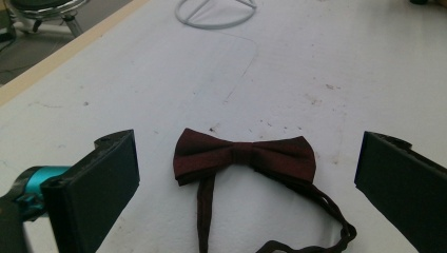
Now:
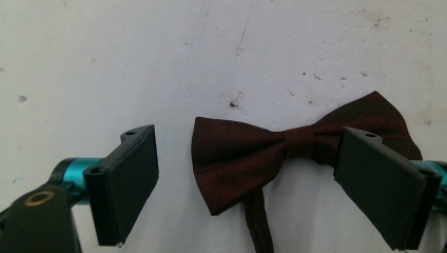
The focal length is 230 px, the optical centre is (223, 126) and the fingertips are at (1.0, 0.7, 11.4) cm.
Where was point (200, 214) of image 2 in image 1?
[171, 187]
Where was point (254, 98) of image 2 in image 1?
[226, 128]
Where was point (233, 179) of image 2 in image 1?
[195, 162]
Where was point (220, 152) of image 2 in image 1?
[193, 147]
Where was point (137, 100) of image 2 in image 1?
[154, 116]
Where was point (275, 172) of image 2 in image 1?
[223, 165]
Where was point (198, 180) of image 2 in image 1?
[174, 162]
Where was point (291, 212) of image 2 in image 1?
[230, 200]
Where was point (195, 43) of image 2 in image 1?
[200, 94]
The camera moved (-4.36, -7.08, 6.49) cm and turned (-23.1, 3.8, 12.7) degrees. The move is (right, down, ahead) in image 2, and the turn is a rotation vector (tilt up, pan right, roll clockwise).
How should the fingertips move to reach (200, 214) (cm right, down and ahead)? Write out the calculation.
Match in image 1: (171, 187)
Lens distortion: small
With the camera's turn undone = (171, 187) rotated by (23.1, -3.8, -12.7) degrees = (161, 105)
Disparity in y = 105 − 214 = -109 px
Pixels from centre = 105 − 126 = -21 px
Depth = (focal length × move down − pixels from centre × move ahead) / disparity = (230 × (-7.08) − (-21) × 6.49) / (-109) = (-1628.4 − (-136.29)) / (-109) = -1492.11 / (-109) = 13.7 cm
Right of the camera = (x − centre x) × depth / focal length = (200 − 223) × 13.7 / 230 = -1.4 cm
Down from the camera = (y − centre y) × depth / focal length = (214 − 126) × 13.7 / 230 = 5.2 cm
From the fingertips = (right, down, depth) − fingertips = (-1.4, 5.2, 13.7) − (1.0, 0.7, 11.4) = (-2.4, 4.5, 2.3) cm
Between the fingers? no
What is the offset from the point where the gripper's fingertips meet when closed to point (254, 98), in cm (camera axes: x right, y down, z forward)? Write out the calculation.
Match in image 1: (226, 128)
Lens distortion: small
With the camera's turn undone = (226, 128) rotated by (23.1, -3.8, -12.7) degrees = (200, 32)
Disparity in y = 32 − 98 = -66 px
Pixels from centre = 32 − 126 = -94 px
Depth = (focal length × move down − pixels from centre × move ahead) / disparity = (230 × (-7.08) − (-94) × 6.49) / (-66) = (-1628.4 − (-610.06)) / (-66) = -1018.34 / (-66) = 15.4 cm
Right of the camera = (x − centre x) × depth / focal length = (254 − 223) × 15.4 / 230 = 2.1 cm
Down from the camera = (y − centre y) × depth / focal length = (98 − 126) × 15.4 / 230 = -1.9 cm
From the fingertips = (right, down, depth) − fingertips = (2.1, -1.9, 15.4) − (1.0, 0.7, 11.4) = (1.1, -2.6, 4.0) cm
Between the fingers? no
